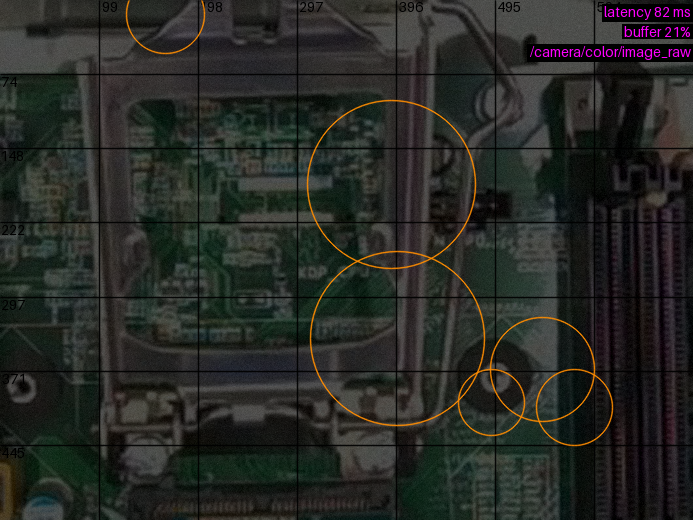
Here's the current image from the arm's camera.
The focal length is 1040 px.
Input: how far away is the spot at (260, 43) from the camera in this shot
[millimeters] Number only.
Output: 138
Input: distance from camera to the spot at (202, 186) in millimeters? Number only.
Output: 164
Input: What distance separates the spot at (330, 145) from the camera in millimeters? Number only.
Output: 166
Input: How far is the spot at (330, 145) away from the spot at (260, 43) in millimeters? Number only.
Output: 32
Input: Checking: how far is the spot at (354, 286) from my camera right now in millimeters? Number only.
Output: 168
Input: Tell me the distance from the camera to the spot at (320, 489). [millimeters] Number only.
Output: 165
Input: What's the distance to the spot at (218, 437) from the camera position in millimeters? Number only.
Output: 164
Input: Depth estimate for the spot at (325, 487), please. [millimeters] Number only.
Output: 166
